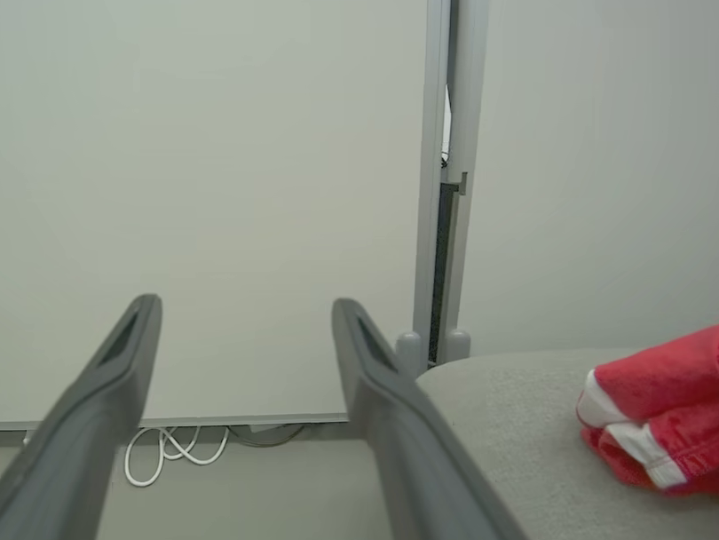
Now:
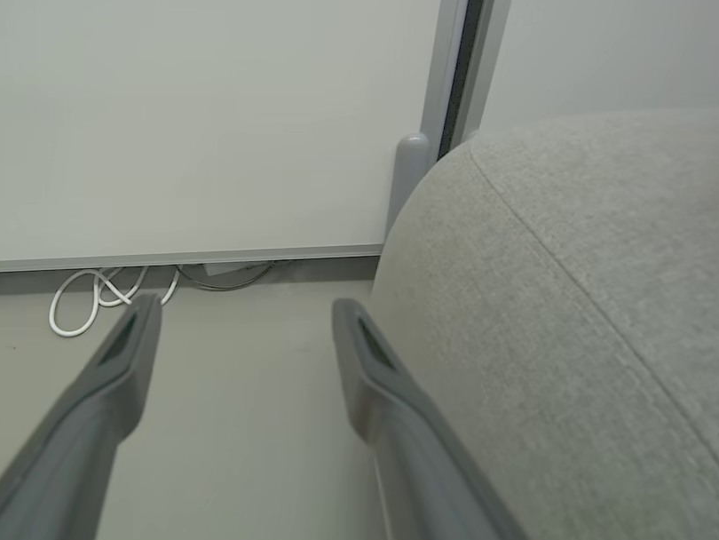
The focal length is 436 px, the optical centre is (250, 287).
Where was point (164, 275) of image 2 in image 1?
[216, 432]
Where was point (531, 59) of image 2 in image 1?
[486, 283]
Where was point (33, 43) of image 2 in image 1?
[142, 276]
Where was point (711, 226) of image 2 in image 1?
[525, 457]
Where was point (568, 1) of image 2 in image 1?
[505, 248]
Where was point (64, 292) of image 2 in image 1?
[134, 445]
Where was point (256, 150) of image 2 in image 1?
[292, 343]
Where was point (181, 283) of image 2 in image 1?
[230, 439]
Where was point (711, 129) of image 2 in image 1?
[555, 383]
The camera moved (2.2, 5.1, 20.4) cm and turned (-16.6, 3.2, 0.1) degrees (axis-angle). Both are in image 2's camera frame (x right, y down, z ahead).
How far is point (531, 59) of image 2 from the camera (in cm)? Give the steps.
In image 1: (486, 283)
Lens distortion: too large to triangulate
Depth ~ 48.4 cm
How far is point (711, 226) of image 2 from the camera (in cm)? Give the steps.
In image 1: (525, 457)
Lens distortion: too large to triangulate
Depth ~ 14.7 cm
